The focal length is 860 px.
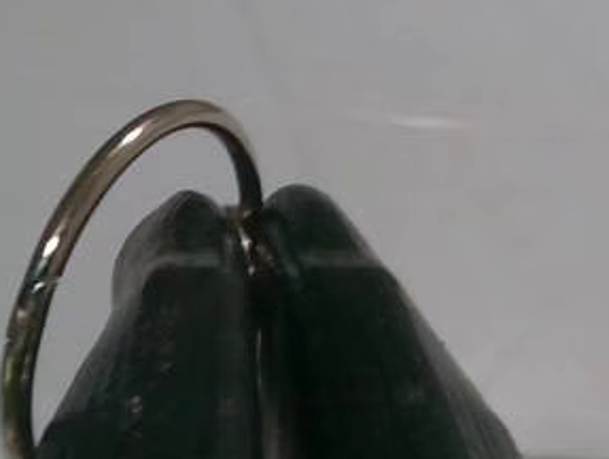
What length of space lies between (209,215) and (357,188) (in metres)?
0.132

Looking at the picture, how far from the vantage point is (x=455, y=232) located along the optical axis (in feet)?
0.718

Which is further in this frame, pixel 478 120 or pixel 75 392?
pixel 478 120

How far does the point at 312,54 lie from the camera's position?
0.270 meters

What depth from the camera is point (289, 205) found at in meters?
0.092

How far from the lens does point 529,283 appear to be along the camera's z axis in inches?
8.29

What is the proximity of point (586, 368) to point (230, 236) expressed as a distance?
127 millimetres

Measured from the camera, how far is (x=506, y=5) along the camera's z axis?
12.75 inches

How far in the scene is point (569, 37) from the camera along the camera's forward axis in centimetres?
31.4

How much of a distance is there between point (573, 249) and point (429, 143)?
0.157 feet

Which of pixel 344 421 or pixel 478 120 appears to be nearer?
pixel 344 421

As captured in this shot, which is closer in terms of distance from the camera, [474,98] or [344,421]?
[344,421]

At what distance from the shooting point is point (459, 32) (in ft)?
0.985

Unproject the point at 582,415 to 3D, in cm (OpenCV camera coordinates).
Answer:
(5.4, 3.7, 18.4)

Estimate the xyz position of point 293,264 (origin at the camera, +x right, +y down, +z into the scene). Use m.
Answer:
(-0.001, 0.003, 0.081)

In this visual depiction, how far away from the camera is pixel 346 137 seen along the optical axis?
0.240 m

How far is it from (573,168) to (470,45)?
6.6 cm

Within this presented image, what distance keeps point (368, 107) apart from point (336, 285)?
182 mm

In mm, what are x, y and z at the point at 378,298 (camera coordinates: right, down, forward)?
(6, 6, 75)

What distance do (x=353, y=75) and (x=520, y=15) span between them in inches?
3.45

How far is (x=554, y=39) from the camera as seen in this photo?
311mm
